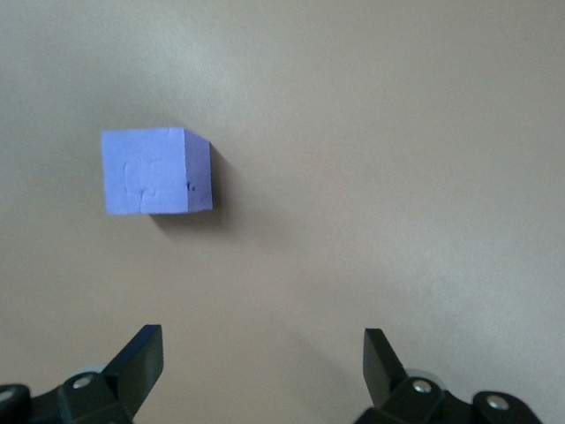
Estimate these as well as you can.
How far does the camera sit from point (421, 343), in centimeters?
29.1

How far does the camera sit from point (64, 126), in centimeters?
30.1

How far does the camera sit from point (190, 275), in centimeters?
30.1

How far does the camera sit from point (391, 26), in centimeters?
27.6

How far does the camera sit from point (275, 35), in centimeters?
28.3

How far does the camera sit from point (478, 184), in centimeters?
27.9

